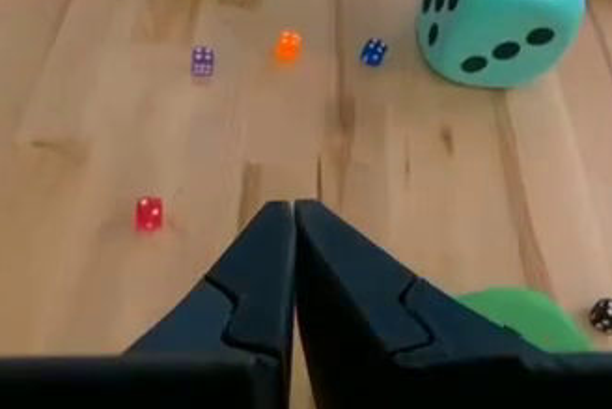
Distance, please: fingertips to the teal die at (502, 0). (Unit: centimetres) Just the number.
30.8

